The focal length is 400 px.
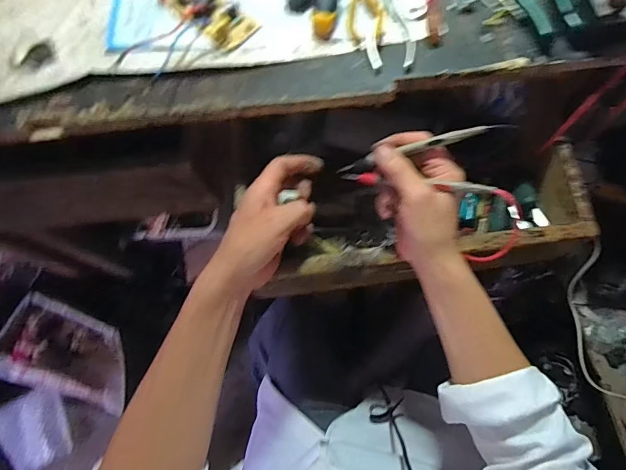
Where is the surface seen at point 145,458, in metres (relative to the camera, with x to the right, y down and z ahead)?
(-0.147, 0.198, 0.370)

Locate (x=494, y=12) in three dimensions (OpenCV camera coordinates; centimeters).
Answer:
(19.4, -23.8, 41.2)

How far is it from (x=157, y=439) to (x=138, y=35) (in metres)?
0.39

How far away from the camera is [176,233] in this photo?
930mm

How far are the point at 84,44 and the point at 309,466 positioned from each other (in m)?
0.51

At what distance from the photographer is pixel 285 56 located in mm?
419

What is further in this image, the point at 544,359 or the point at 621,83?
the point at 544,359

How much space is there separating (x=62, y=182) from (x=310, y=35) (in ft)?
1.22

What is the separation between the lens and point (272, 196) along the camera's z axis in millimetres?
404

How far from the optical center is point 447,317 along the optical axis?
387 millimetres

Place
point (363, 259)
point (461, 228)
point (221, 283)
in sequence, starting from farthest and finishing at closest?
1. point (461, 228)
2. point (363, 259)
3. point (221, 283)

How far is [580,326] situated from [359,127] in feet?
1.60

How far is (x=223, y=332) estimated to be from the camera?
0.40m

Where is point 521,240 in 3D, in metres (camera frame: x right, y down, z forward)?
(0.227, 0.006, 0.416)

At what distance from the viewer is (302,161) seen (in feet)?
1.42

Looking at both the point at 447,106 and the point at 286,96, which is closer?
the point at 286,96

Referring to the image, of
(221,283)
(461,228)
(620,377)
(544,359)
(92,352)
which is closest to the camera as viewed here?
(221,283)

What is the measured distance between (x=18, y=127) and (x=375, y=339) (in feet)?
2.56

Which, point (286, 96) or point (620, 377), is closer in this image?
point (286, 96)

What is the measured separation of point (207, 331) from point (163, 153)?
24.4 cm

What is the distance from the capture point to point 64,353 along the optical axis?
98.5 cm

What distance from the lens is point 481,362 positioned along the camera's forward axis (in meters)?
0.39

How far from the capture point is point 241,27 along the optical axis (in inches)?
16.69
